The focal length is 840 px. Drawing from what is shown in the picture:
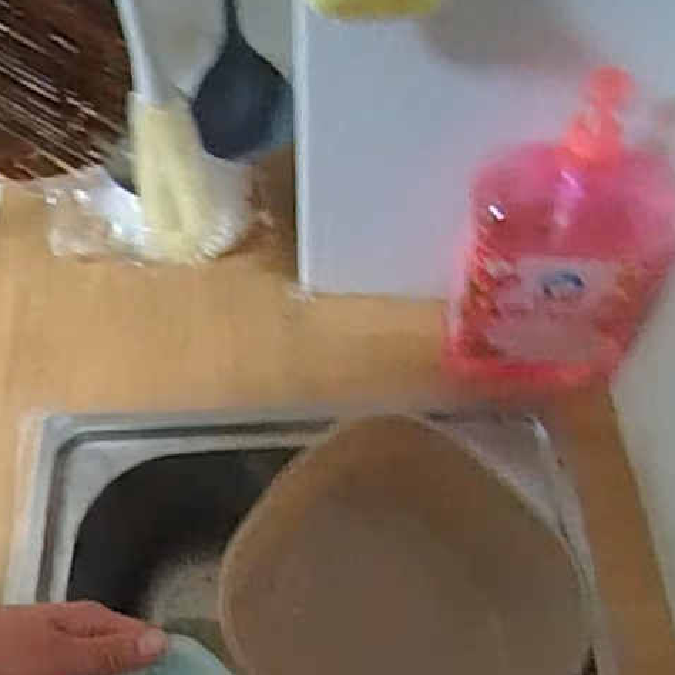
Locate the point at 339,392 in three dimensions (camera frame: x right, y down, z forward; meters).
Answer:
(0.001, 0.048, 0.735)

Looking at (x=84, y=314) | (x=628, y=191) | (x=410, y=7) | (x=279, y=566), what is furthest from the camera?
(x=84, y=314)

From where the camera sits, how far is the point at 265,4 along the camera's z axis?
2.742ft

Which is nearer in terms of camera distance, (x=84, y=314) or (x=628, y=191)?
(x=628, y=191)

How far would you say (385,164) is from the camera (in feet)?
2.215

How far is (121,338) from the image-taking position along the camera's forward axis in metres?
0.767

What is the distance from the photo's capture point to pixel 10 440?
0.687 m

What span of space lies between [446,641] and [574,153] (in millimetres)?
366

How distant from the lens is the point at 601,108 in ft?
1.696

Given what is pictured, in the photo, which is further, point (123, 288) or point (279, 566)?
point (123, 288)

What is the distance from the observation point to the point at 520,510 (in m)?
0.625

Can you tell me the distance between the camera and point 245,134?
0.651 meters

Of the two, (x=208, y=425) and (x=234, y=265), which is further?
(x=234, y=265)

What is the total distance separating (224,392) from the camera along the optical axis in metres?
0.749

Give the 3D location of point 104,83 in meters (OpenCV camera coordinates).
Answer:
(-0.170, -0.185, 0.606)

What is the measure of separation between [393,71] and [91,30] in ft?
0.691

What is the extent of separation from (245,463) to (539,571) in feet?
0.810

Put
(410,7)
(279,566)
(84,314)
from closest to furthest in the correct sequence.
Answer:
(410,7) < (279,566) < (84,314)

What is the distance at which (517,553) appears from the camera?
0.627 meters

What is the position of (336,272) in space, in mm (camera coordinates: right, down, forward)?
(-1, -57, 749)

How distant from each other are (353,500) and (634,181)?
0.309 metres

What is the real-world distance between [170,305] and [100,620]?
0.369 m

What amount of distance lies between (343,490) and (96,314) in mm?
293
